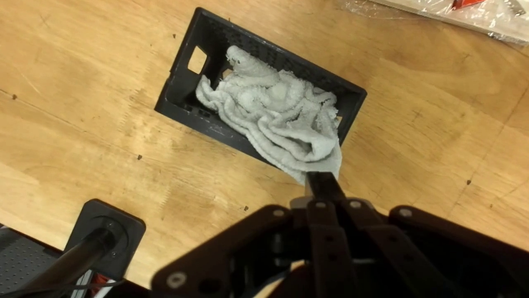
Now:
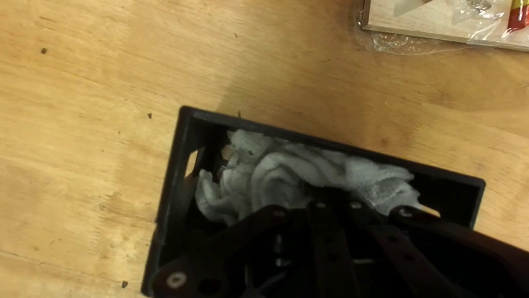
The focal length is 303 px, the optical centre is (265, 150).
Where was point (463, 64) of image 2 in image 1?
[417, 32]
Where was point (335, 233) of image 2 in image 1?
on the gripper
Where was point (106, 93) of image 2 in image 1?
[146, 14]
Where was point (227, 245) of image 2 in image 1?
on the gripper
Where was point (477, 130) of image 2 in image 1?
[420, 86]
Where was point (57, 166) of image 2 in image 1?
[104, 63]
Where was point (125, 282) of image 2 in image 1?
[140, 155]
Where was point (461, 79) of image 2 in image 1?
[413, 43]
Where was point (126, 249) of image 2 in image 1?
[144, 131]
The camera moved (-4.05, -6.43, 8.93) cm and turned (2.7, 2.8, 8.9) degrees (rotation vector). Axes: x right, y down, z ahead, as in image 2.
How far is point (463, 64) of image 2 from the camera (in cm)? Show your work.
Same point in image 1: (417, 32)
Lens distortion: small
Without the rotation = (417, 32) rotated by (-2.7, -2.8, -8.9) degrees = (378, 30)
Shift in x = 378 - 463 = -85 px
Pixels from centre = 378 - 265 = 113 px
Depth = (focal length * move right - pixels from centre * move ahead) / shift = (303 * (-4.05) - 113 * 8.93) / (-85) = (-1227.15 - 1009.09) / (-85) = -2236.24 / (-85) = 26.3 cm
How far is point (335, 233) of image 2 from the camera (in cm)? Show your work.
Same point in image 1: it moves with the camera, so can't triangulate
Depth ~ 10.0 cm
